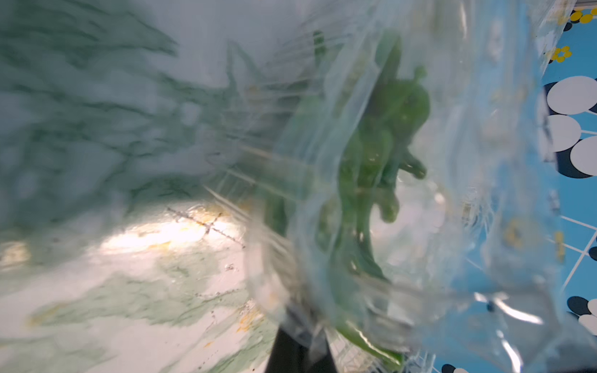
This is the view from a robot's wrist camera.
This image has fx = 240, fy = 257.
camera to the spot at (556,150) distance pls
0.547 metres.
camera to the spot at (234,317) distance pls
0.151 metres.
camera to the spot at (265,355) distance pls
0.189 metres.
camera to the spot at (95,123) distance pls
0.075 metres.
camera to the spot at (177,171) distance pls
0.097 metres.
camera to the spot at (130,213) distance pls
0.092 metres.
